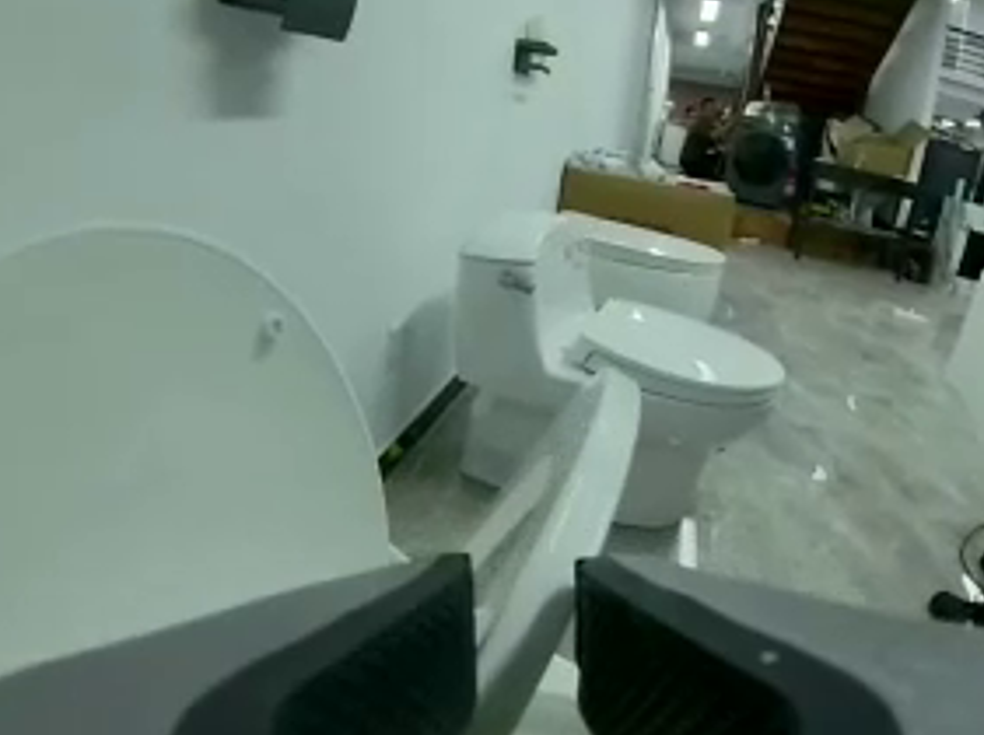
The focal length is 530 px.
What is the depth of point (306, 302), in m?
0.812
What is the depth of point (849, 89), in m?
4.319
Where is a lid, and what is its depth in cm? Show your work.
Location: (688, 362)
Edge pixels: (583, 326), (775, 390)
Apparent size = sqrt((775 - 583)**2 + (390 - 326)**2) = 202 px
Physical size ~ 42.2 cm
Depth = focal length * physical size / apparent size = 530 * 42.2 / 202 = 110.7 cm
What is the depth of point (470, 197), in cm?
137.3
